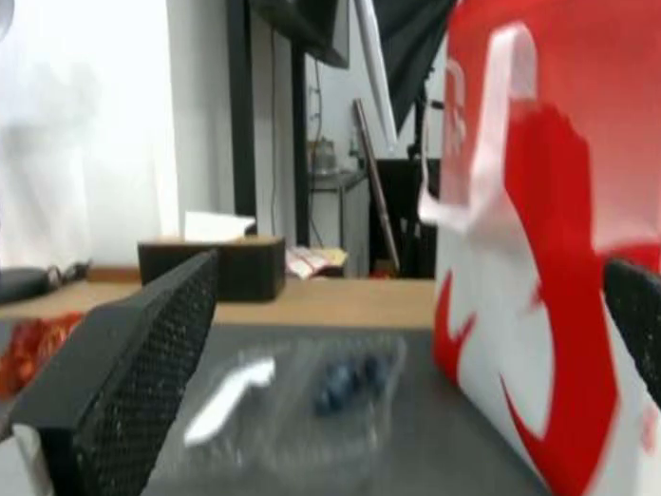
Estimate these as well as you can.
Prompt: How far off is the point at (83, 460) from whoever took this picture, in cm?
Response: 7.1 cm

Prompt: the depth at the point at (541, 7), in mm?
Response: 286 mm

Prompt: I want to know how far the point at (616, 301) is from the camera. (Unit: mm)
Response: 109 mm

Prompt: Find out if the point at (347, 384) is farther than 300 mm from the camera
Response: Yep

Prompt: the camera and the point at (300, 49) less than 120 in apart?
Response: Yep

